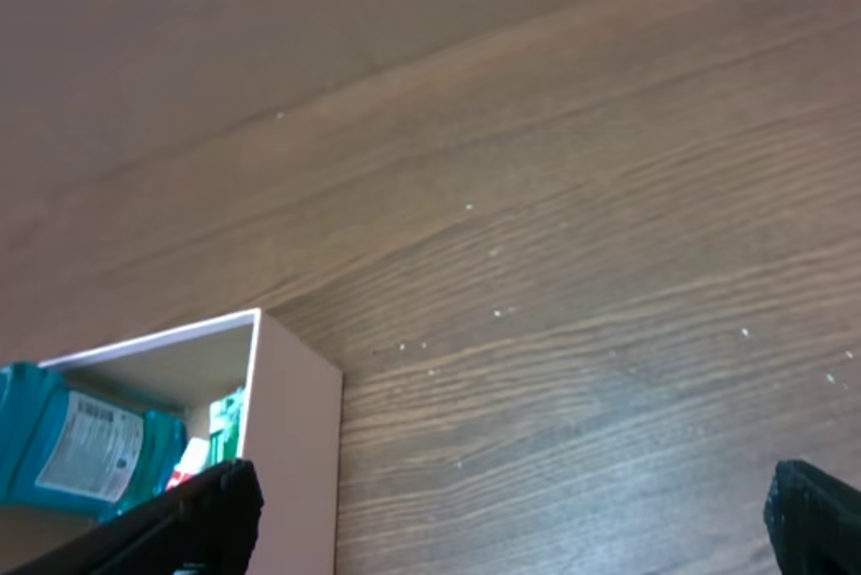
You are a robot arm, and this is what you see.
The side of the gripper that the box located at column 175, row 369 is on is the left.
Along where the gripper points, the separation between its tips and the box located at column 175, row 369 is twenty-four centimetres.
